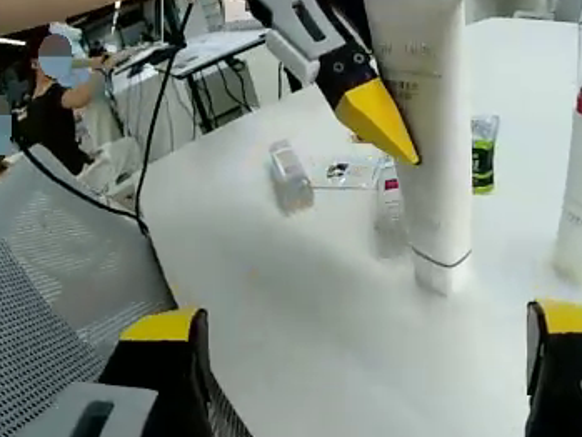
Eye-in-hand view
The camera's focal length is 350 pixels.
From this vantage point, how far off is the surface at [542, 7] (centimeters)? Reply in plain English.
It's about 196.6 centimetres away.
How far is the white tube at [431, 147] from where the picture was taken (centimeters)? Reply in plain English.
Approximately 15.8 centimetres.
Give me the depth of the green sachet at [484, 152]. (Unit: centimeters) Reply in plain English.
The green sachet at [484, 152] sits about 32.8 centimetres away.
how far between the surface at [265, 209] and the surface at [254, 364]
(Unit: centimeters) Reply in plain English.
It comes to 18.5 centimetres.
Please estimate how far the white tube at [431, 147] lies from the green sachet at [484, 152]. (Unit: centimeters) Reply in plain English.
It's about 22.0 centimetres.
